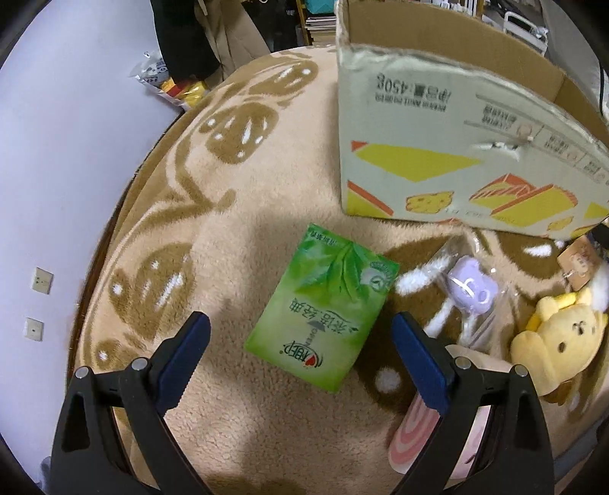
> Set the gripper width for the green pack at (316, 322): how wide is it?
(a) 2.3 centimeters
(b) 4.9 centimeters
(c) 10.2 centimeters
(b)
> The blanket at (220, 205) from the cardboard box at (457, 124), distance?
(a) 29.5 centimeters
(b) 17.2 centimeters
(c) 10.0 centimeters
(b)
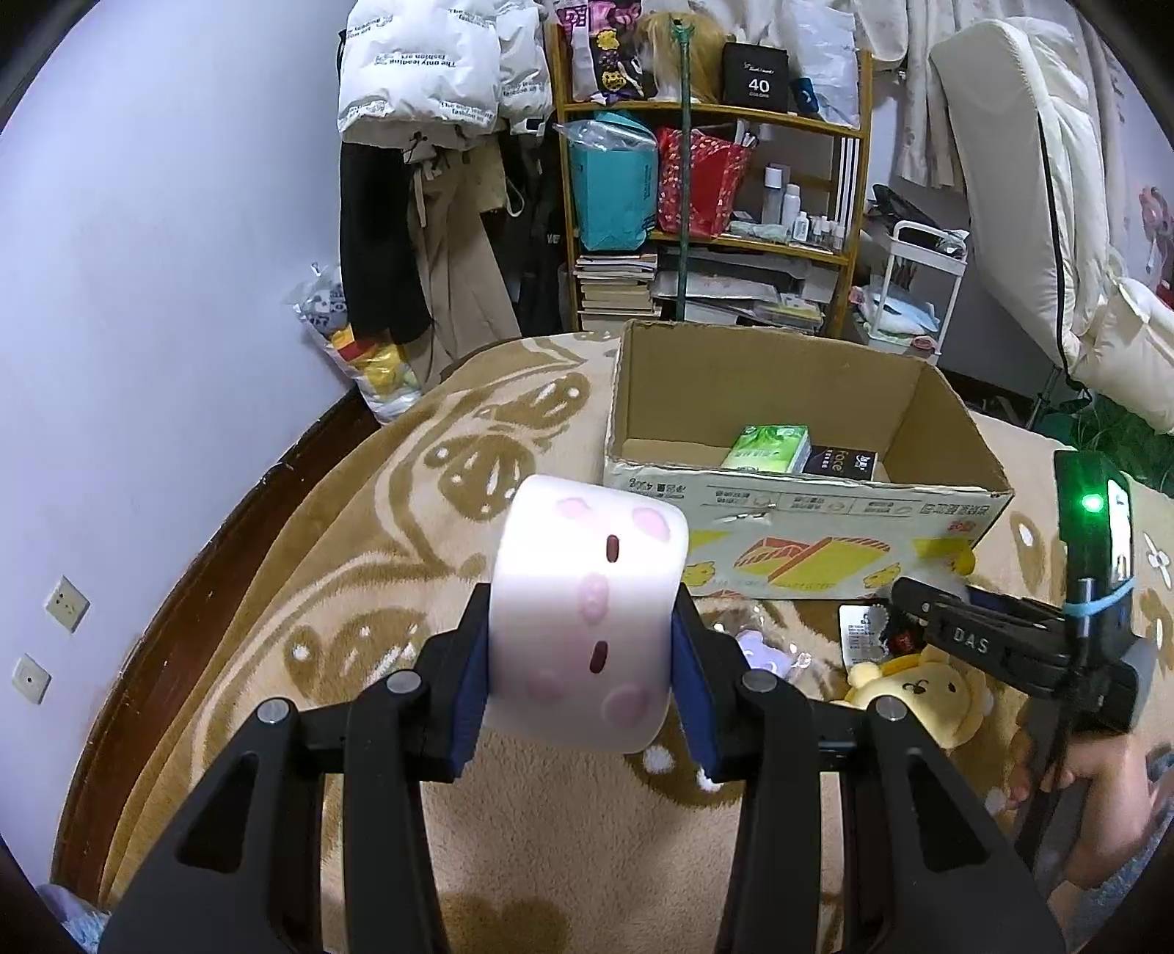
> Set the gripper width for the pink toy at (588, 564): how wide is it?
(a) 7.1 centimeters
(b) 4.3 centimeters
(b)
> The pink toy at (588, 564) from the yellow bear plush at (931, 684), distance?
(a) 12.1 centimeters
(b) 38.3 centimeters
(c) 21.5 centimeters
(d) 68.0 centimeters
(c)
